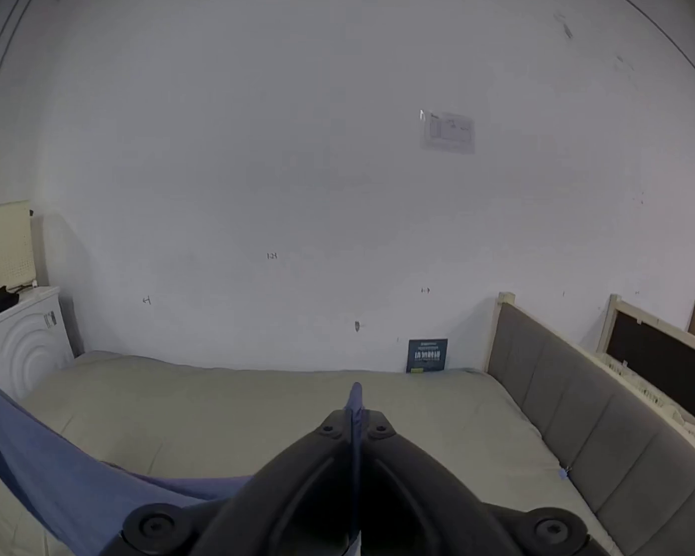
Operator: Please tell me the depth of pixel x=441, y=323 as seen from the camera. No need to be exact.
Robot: From where the picture was taken, pixel x=441, y=323 is about 116 cm away.
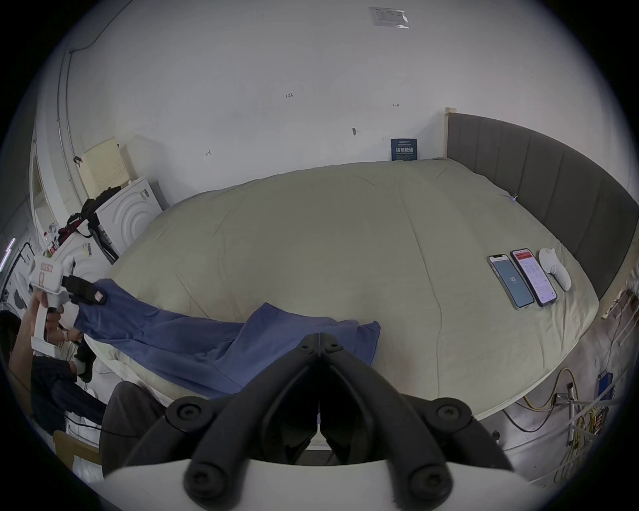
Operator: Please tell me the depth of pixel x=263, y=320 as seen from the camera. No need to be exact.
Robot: From where the picture was taken, pixel x=263, y=320 is about 28 cm away.
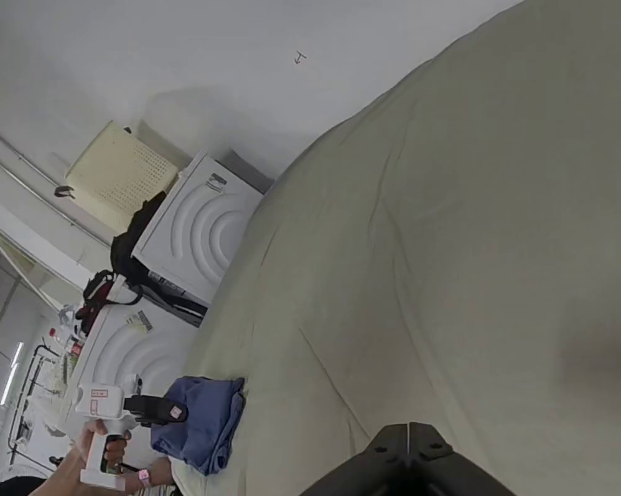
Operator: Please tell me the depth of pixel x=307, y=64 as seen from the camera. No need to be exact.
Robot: From where the picture was taken, pixel x=307, y=64 is about 115 cm away.
